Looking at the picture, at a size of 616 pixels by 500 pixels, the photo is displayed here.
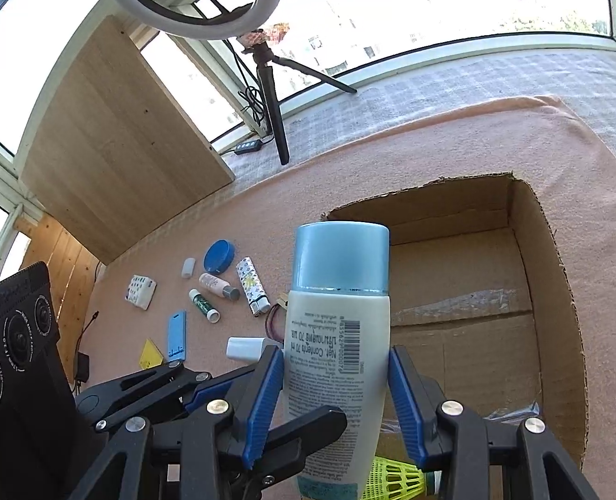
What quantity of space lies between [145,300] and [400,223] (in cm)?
43.5

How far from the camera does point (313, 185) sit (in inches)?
14.62

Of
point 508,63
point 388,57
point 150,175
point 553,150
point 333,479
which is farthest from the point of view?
point 150,175

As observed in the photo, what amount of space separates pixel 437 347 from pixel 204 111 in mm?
605

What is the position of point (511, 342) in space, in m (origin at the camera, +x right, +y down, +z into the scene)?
(0.152, 0.067, 0.166)

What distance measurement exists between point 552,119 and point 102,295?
995 mm

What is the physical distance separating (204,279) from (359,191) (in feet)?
0.746

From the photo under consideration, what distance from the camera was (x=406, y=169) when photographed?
30.6cm

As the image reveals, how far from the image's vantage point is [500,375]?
0.159 metres

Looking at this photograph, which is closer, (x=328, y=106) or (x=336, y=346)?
(x=336, y=346)

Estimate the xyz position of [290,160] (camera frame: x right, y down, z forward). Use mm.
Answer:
(-29, -142, 437)

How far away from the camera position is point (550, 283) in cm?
13.8

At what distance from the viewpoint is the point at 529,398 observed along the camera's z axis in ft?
0.453

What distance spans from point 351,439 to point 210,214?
44.2 cm

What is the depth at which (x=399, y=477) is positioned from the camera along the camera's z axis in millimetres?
132

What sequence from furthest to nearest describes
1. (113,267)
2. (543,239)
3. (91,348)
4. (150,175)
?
(113,267)
(91,348)
(150,175)
(543,239)

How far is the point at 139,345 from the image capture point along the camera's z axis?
41.6 centimetres

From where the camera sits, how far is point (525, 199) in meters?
0.165

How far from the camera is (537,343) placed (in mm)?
154

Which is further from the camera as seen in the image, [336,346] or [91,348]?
[91,348]

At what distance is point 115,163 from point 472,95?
25.16 inches

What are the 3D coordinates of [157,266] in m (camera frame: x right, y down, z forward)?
(-0.294, 0.025, 0.504)

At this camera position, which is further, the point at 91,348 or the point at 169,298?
the point at 91,348
